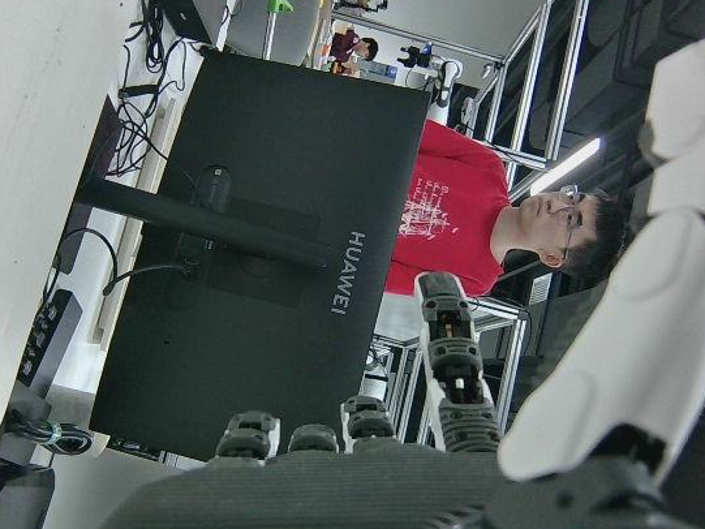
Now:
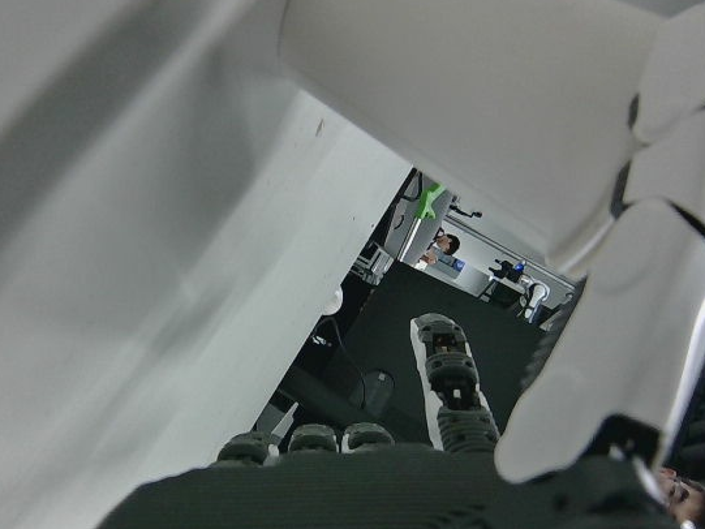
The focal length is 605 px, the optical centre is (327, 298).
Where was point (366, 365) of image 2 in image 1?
[200, 165]
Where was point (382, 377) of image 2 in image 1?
[217, 172]
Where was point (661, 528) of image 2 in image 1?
on the gripper
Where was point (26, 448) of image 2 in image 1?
out of view
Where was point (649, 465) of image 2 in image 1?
on the gripper
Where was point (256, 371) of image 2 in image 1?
out of view
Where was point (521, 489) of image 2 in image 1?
on the gripper
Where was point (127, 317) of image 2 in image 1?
out of view
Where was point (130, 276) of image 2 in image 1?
out of view
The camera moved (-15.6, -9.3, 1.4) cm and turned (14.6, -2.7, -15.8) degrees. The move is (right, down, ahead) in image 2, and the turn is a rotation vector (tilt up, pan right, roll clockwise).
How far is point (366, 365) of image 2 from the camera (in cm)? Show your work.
In image 1: (200, 165)
Lens distortion: small
Without the rotation = (200, 165) rotated by (-14.6, 2.7, 15.8) degrees = (251, 295)
Shift in x = 251 − 366 = -115 px
Pixels from centre = 251 − 327 = -76 px
Depth = (focal length × move right − pixels from centre × move ahead) / shift = (605 × (-15.6) − (-76) × 1.4) / (-115) = (-9438 − (-106.4)) / (-115) = -9331.6 / (-115) = 81.1 cm
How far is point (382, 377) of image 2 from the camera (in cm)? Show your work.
In image 1: (217, 172)
Lens distortion: small
Without the rotation = (217, 172) rotated by (-14.6, 2.7, 15.8) degrees = (265, 306)
Shift in x = 265 − 382 = -117 px
Pixels from centre = 265 − 327 = -62 px
Depth = (focal length × move right − pixels from centre × move ahead) / shift = (605 × (-15.6) − (-62) × 1.4) / (-117) = (-9438 − (-86.8)) / (-117) = -9351.2 / (-117) = 79.9 cm
